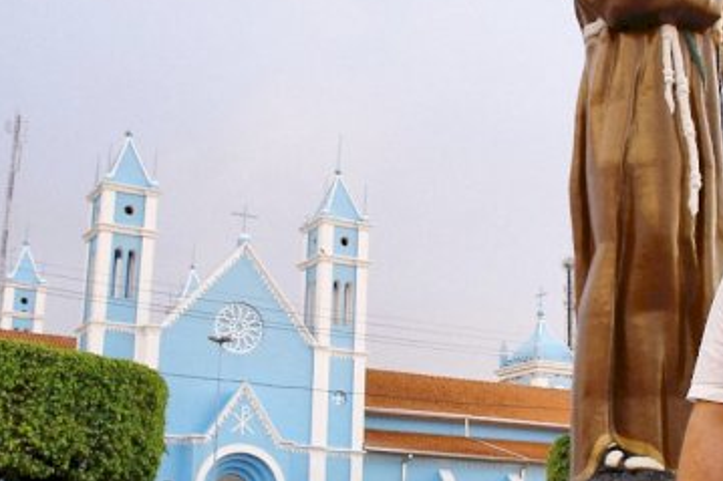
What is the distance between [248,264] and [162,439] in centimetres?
1556

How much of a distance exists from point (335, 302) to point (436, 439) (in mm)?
5744

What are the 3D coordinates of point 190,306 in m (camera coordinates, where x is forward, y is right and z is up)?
(37.47, -4.99, -1.95)

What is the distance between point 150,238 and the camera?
37.5 metres

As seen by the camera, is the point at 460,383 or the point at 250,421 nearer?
the point at 250,421

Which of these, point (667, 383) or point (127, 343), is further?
point (127, 343)

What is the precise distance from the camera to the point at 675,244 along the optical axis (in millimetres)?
9586

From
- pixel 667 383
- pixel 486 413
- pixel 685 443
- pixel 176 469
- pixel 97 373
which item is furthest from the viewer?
pixel 486 413

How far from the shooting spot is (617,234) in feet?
32.0

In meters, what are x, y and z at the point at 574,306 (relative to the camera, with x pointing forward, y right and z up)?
(10.10, 1.74, -0.54)

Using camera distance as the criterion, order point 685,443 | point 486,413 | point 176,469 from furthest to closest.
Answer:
1. point 486,413
2. point 176,469
3. point 685,443

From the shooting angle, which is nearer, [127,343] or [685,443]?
[685,443]

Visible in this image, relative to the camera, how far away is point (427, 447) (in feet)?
133

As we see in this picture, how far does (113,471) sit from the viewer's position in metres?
22.0

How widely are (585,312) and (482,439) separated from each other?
33.5 metres

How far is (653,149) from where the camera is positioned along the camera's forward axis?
967cm

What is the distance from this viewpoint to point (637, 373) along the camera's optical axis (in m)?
9.53

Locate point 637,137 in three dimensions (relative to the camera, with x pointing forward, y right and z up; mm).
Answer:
(9772, 2179, 813)

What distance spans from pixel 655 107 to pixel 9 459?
14115mm

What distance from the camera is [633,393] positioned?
9.53m

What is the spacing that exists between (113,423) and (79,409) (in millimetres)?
638

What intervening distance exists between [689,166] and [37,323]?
1765 inches

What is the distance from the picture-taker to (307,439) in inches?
1496
